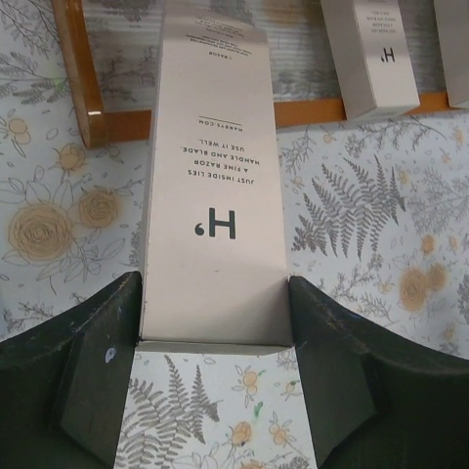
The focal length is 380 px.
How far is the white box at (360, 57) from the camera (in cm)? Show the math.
Real size ≈ 6.4 cm
Edges: (335, 63), (407, 47)
Size in pixels = √((407 - 335)² + (63 - 47)²) = 74 px
Depth = focal length × real size / size in pixels = 380 × 6.4 / 74 = 32.9 cm
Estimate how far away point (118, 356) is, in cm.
11.7
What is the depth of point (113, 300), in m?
0.114
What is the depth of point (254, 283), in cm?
14.1
